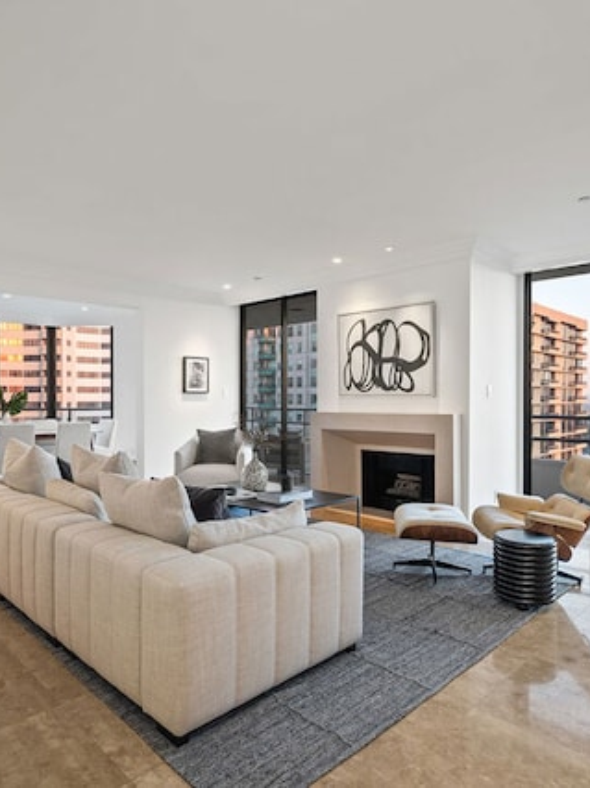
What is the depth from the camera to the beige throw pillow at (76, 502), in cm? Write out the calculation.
Edge pixels: (45, 487), (105, 512)
Physical size across the view ≈ 36.9 cm
Apparent size = sqrt((105 - 45)^2 + (512 - 487)^2) = 65 px
Focal length ≈ 560 px
Distance = focal length * physical size / apparent size = 560 * 36.9 / 65 = 317.9 cm
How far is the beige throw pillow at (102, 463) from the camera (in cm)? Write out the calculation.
Edge pixels: (71, 469), (134, 469)
Physical size across the view ≈ 39.0 cm
Apparent size = 134 - 71 = 63 px
Distance = focal length * physical size / apparent size = 560 * 39.0 / 63 = 346.7 cm
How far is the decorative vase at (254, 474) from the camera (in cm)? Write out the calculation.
Edge pixels: (254, 452), (254, 492)
Physical size across the view ≈ 33.7 cm
Apparent size = 492 - 452 = 40 px
Distance = focal length * physical size / apparent size = 560 * 33.7 / 40 = 471.8 cm
